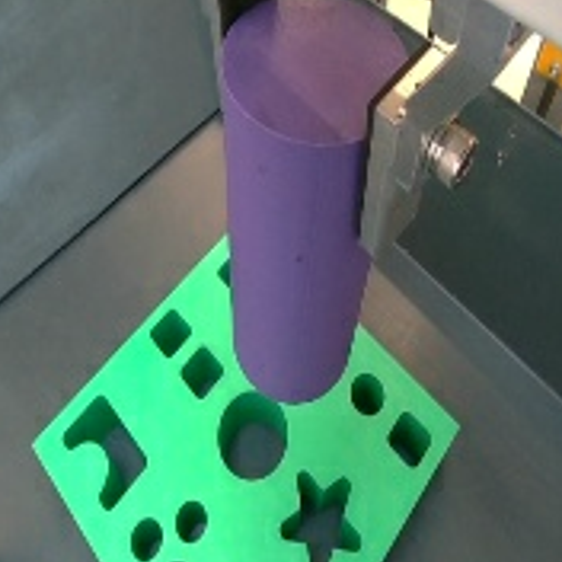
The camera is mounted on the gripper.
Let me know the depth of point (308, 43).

12.9 centimeters

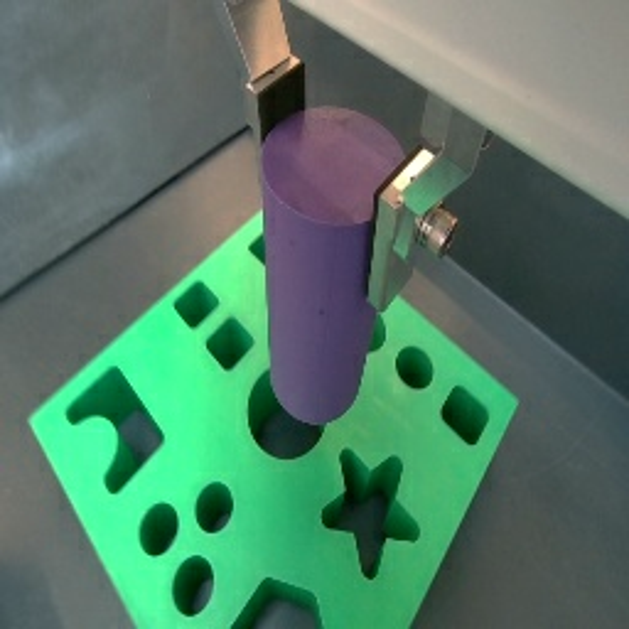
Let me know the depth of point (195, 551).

21.0 centimeters

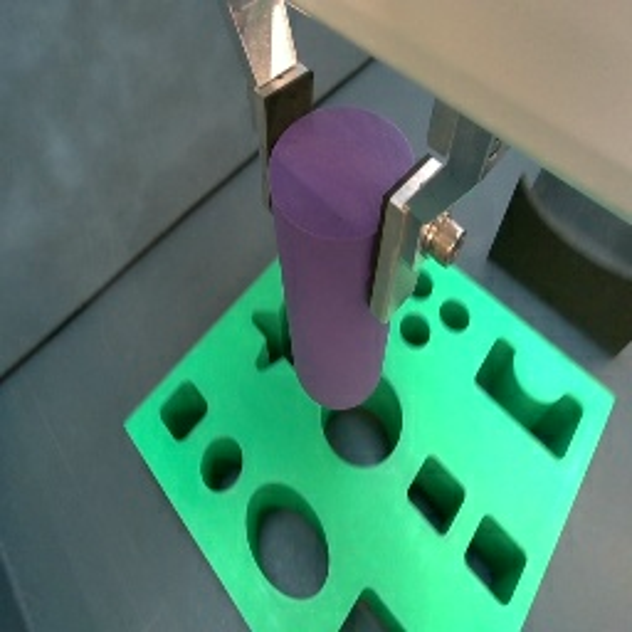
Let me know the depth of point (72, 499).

28.1 centimeters

